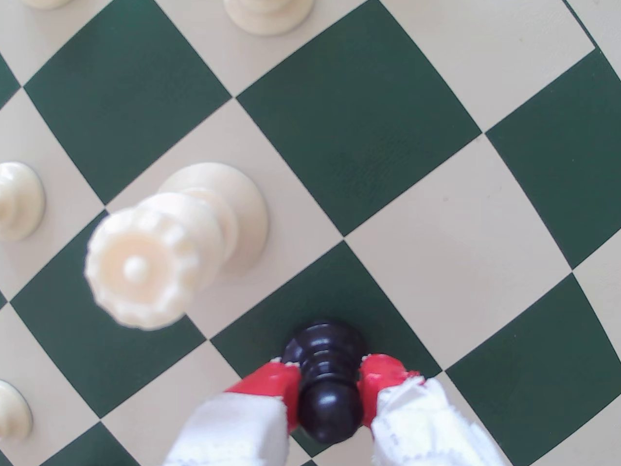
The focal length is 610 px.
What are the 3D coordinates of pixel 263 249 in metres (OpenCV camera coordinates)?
(-0.010, 0.003, 0.125)

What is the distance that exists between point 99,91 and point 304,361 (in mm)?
73

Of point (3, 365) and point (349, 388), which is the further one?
point (3, 365)

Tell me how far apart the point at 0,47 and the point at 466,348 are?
13.2 cm

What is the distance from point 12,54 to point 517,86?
0.383ft

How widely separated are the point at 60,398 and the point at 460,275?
10.0cm

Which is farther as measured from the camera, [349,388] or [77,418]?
[77,418]

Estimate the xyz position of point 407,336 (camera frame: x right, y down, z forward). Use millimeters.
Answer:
(21, 22, 128)

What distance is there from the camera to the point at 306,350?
0.386 feet

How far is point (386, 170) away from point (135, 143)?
5.4 cm

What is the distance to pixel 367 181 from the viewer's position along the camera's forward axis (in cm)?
12.3

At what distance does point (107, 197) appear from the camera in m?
0.13

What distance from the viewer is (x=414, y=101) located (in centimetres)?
12.0

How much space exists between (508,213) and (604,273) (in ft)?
0.10

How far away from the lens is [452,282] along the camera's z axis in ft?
0.41

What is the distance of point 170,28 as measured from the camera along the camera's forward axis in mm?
120

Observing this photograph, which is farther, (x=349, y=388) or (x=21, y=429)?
(x=21, y=429)

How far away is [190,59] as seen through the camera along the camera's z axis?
0.12m

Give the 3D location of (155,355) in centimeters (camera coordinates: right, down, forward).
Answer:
(-3.5, 2.8, 13.1)

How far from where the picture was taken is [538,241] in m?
0.12

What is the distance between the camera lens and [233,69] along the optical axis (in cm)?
12.1
